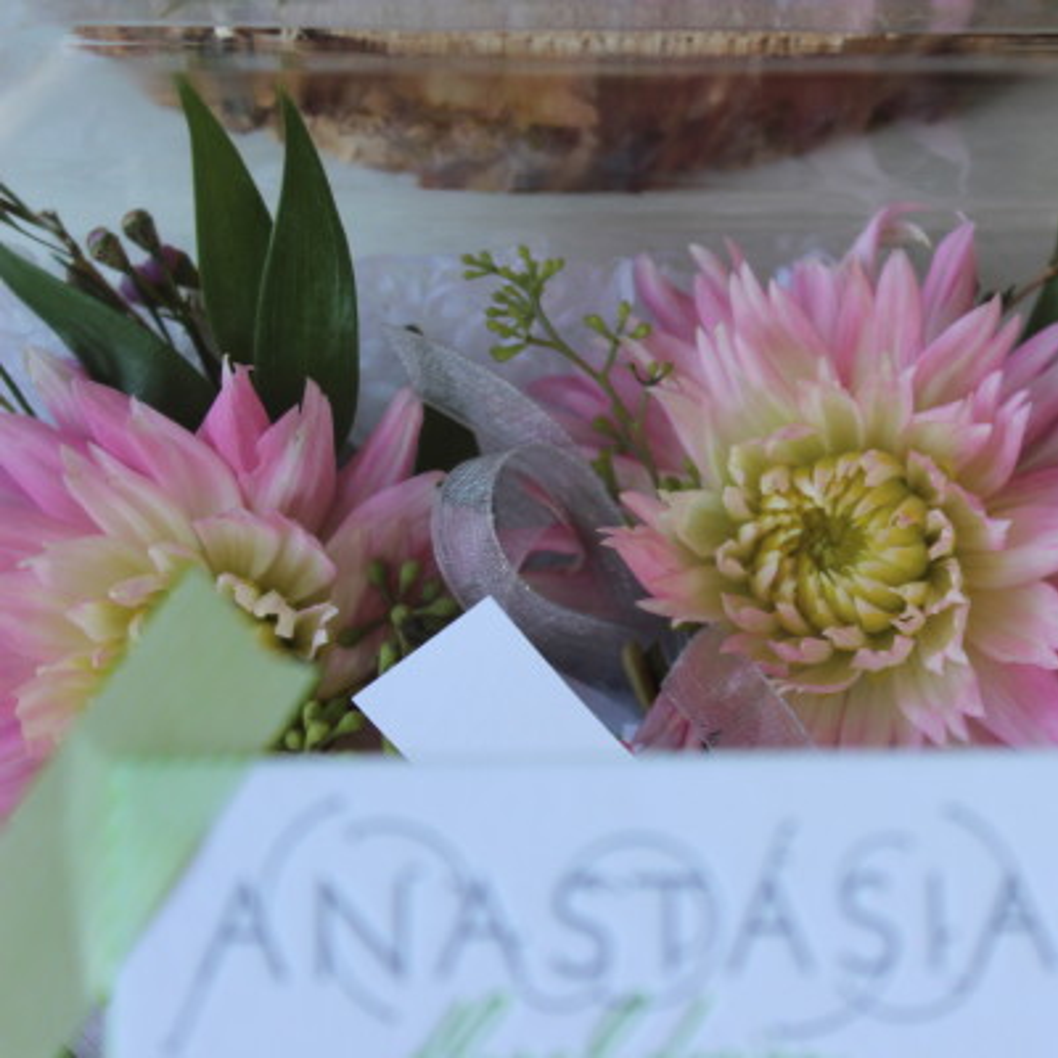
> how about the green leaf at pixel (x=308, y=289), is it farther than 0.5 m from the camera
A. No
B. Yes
A
